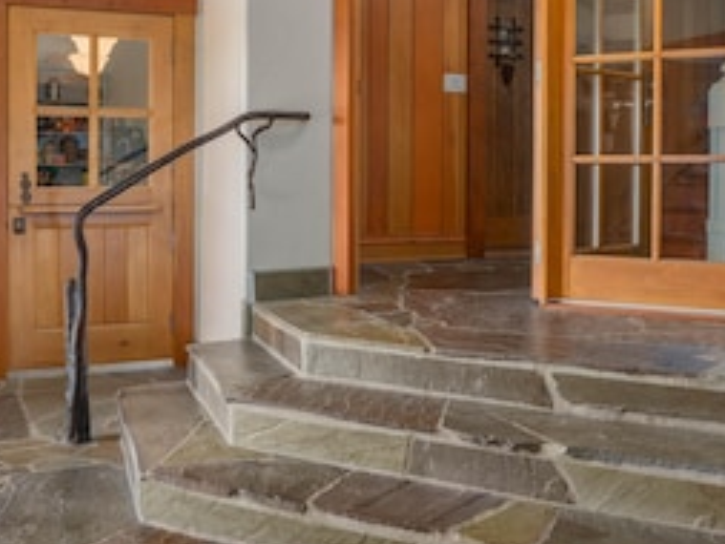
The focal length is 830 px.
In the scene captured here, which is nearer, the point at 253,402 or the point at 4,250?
the point at 253,402

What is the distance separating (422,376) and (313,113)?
1504 mm

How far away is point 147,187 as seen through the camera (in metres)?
4.65

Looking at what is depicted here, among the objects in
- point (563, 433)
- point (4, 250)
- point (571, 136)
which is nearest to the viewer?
point (563, 433)

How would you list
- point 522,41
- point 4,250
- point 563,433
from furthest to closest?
1. point 522,41
2. point 4,250
3. point 563,433

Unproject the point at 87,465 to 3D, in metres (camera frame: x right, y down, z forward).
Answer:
(-1.05, 0.72, 3.22)

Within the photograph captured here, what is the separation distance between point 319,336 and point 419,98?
2513 mm

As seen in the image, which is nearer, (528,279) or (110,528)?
(110,528)

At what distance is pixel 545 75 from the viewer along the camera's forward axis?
11.7ft

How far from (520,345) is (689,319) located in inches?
35.5

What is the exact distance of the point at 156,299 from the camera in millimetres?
4717

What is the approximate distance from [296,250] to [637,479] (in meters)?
1.97

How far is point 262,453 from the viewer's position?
286 centimetres

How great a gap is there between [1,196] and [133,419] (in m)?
1.81

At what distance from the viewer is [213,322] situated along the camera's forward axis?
4.36 m

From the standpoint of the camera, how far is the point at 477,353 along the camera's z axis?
2.83 meters

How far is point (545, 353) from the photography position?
2803 millimetres

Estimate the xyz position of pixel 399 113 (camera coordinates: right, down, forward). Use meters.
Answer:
(0.23, -1.01, 5.13)

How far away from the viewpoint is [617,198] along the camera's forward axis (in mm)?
3592

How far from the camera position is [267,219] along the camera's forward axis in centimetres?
383

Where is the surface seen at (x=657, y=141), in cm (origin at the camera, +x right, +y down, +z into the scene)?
(123, -56, 345)

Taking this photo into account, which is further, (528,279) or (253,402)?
(528,279)

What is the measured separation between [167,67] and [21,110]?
82 cm
